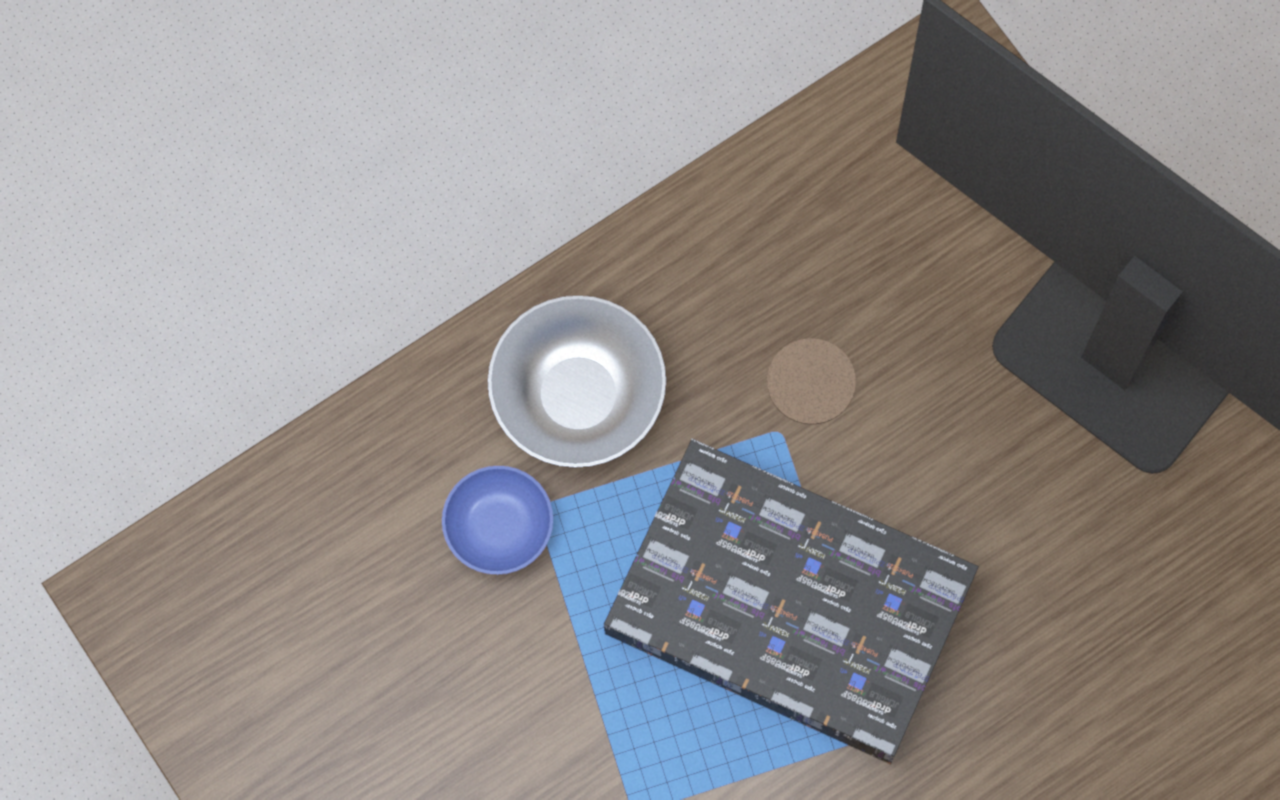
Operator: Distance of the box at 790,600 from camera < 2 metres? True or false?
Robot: false
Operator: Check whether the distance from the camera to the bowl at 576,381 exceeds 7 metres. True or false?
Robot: false
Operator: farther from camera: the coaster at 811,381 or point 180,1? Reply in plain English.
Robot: Point 180,1 sits farther back.
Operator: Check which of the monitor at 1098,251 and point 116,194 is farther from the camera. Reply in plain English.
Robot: Looks like point 116,194.
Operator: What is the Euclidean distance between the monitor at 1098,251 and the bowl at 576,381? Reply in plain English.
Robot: Just about 0.55 metres.
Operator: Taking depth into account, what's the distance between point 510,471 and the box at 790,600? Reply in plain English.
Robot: approx 0.31 metres
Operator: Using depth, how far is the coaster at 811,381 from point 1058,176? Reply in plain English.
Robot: Around 0.40 metres.
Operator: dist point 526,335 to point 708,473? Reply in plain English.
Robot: Roughly 0.24 metres in a straight line.
